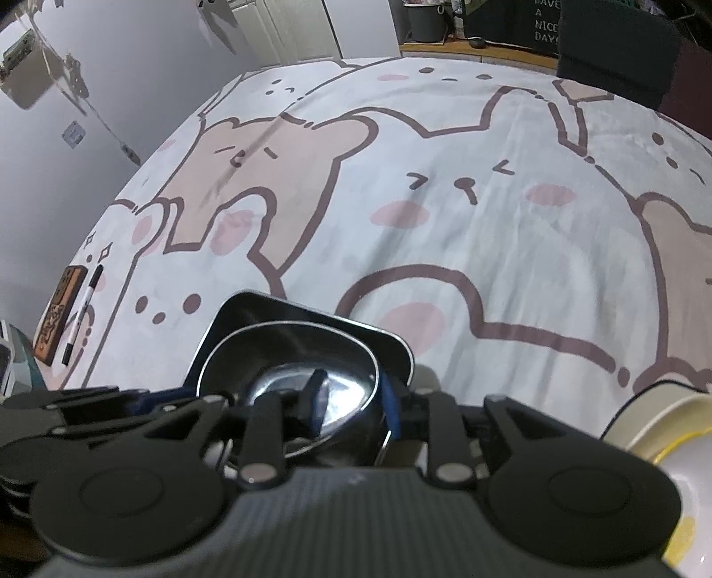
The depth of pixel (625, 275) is 7.8 in.
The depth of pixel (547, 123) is 11.6 in.
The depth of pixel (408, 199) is 11.1 in.
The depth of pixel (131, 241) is 14.8 in.
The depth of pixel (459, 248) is 9.7 in.
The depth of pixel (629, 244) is 8.2 in.
